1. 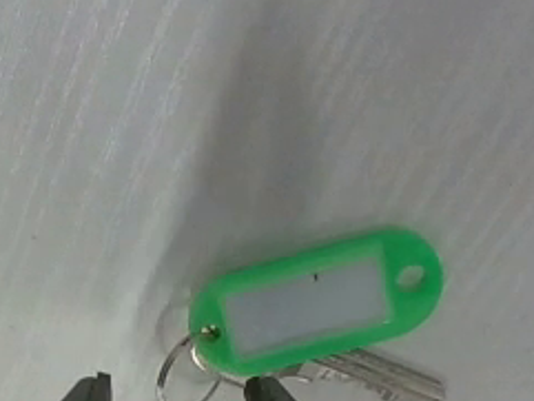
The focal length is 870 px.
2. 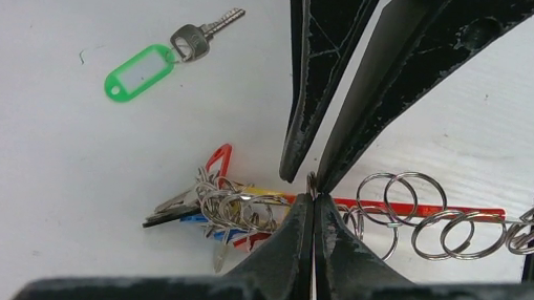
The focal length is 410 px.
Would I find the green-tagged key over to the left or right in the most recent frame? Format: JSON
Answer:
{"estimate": "left"}
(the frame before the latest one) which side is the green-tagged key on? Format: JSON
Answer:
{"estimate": "right"}
